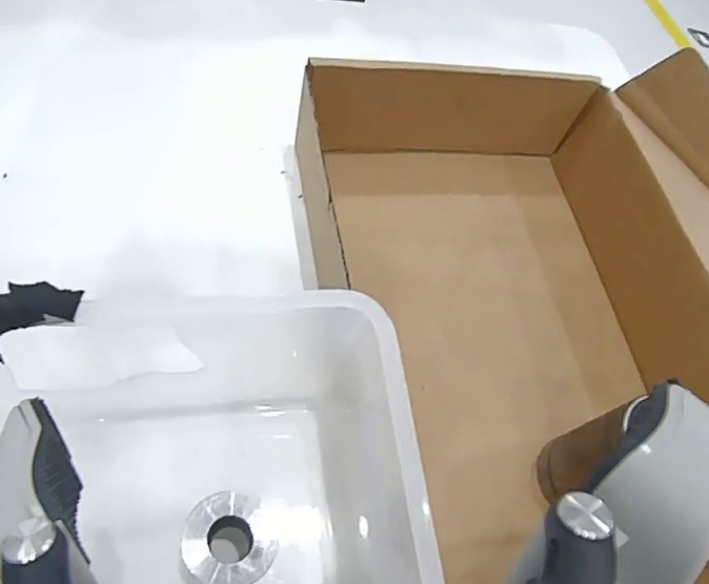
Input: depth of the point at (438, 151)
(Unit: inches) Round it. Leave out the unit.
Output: 16
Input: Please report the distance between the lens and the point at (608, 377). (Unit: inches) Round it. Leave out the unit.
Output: 13
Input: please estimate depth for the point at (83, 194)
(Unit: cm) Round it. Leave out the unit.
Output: 32
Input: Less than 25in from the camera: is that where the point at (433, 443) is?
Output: Yes.
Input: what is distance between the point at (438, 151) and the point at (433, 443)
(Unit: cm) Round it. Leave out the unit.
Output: 22
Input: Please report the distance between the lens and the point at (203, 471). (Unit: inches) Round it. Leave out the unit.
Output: 10
